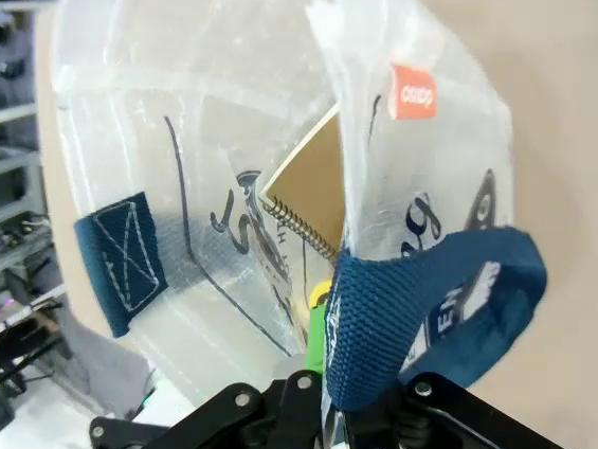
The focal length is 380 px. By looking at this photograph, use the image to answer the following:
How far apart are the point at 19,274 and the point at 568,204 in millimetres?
2856

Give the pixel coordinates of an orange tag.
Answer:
[415,92]

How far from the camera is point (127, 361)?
2180 mm

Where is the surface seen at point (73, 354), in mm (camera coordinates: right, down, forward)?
(-1746, 983, 2499)

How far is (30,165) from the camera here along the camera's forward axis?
1805 mm

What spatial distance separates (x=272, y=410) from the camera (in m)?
0.095

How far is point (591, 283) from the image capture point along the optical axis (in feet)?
0.933

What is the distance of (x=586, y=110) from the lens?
252 millimetres

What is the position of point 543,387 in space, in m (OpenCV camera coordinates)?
(0.261, 0.169, 0.325)

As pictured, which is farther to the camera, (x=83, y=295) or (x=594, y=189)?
(x=83, y=295)

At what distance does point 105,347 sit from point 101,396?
0.626 metres

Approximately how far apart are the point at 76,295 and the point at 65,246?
98 millimetres

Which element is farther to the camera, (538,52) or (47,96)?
(47,96)

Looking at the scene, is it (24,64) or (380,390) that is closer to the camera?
(380,390)

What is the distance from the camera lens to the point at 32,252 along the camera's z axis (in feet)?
6.914

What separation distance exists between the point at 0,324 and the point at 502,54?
2897mm

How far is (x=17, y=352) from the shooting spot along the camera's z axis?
2.311m

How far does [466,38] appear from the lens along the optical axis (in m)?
0.279
